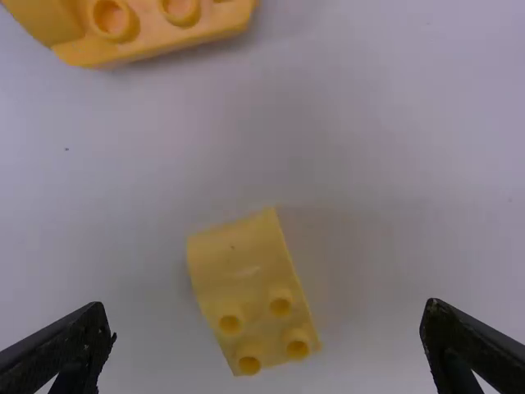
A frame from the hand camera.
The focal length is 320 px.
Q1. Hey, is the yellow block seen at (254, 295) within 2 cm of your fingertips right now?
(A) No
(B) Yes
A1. (B) Yes

